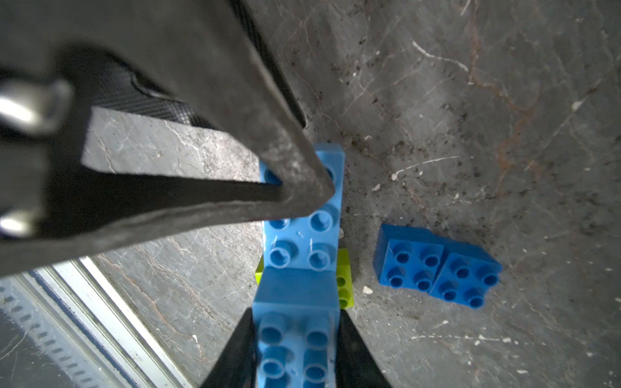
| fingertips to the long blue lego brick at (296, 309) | 0.022 meters |
